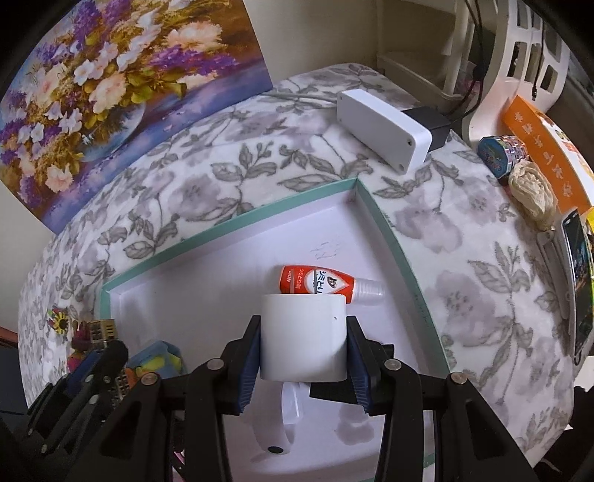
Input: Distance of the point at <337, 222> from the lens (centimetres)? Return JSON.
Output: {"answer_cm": 19.0}
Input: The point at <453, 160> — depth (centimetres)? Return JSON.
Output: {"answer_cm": 20.0}
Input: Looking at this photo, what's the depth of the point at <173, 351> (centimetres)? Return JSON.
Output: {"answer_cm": 16.5}
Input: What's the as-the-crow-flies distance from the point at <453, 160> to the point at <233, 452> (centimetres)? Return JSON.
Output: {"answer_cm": 36.6}
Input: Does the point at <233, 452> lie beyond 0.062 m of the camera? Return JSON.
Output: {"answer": true}
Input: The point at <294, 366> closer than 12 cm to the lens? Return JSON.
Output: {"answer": true}
